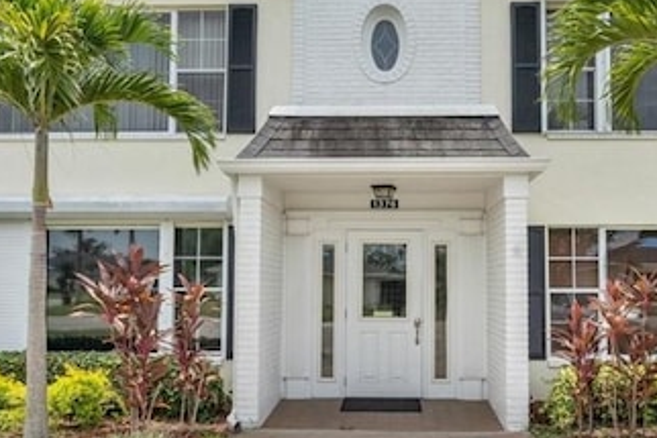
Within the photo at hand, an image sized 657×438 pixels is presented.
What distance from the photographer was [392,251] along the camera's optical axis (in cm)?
1048

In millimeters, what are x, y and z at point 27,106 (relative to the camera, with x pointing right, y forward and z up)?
(-2869, 7094, 1060)

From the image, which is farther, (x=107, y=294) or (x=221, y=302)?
(x=221, y=302)

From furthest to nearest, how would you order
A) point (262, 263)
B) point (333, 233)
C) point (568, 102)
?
point (333, 233) → point (262, 263) → point (568, 102)

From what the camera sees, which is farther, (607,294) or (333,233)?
(333,233)

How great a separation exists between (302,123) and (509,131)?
110 inches

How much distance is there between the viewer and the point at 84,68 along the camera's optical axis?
270 inches

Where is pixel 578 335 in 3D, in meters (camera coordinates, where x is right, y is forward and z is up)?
(2.93, 7.95, -1.36)

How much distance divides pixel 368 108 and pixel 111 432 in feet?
17.1

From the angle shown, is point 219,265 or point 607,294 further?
point 219,265

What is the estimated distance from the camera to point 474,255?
1024cm

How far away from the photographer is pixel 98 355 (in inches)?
387

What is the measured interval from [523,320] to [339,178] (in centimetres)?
295

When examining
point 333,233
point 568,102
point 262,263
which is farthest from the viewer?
point 333,233

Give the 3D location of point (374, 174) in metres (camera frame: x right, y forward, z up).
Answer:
(0.59, 8.83, 0.55)

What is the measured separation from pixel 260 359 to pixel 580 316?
12.9 feet

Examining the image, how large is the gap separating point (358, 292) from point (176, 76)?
4199 millimetres

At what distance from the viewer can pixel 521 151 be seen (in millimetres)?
8471

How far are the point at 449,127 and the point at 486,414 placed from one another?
3.84 metres

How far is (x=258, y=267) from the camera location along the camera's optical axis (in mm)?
8652

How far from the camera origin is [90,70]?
722 centimetres

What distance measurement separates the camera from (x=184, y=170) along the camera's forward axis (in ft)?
34.2

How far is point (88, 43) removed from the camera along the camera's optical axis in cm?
689
